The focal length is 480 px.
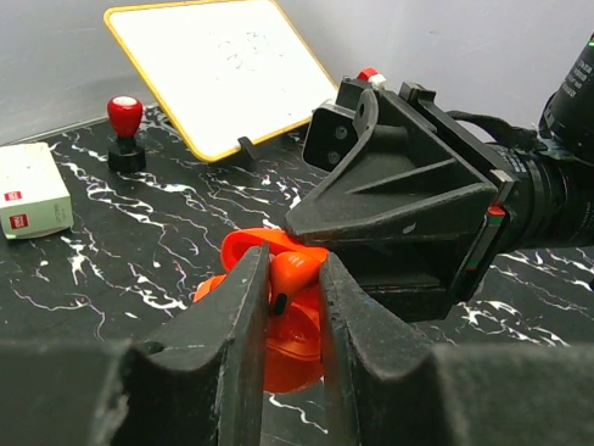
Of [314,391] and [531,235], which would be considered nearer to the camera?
[531,235]

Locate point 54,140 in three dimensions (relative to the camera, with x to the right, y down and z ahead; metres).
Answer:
(-0.284, -0.096, 0.552)

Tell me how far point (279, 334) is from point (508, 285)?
38.2 centimetres

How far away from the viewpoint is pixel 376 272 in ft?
0.632

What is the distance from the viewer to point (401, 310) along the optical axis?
0.201 meters

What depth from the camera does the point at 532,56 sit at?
57.2 centimetres

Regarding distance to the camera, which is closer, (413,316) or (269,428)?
(413,316)

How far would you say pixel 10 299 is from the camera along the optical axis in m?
0.361

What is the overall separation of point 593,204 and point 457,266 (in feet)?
0.328

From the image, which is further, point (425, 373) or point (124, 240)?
point (124, 240)

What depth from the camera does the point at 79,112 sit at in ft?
2.027

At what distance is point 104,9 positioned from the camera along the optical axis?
578 mm

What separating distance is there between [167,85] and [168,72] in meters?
0.020

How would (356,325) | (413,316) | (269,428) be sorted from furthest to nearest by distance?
(269,428), (413,316), (356,325)

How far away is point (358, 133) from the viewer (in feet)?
0.792

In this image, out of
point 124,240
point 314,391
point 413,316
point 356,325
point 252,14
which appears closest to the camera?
point 356,325

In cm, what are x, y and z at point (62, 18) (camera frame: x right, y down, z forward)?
(-27.4, -23.8, 54.5)

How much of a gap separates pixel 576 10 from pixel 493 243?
47.4 centimetres

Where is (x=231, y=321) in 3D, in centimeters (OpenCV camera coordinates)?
(-1.2, 1.8, 8.9)

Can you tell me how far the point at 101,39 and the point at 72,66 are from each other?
0.168 ft

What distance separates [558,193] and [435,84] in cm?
46.9

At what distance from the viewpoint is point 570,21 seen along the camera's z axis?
0.533m

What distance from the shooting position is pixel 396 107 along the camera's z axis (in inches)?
9.00
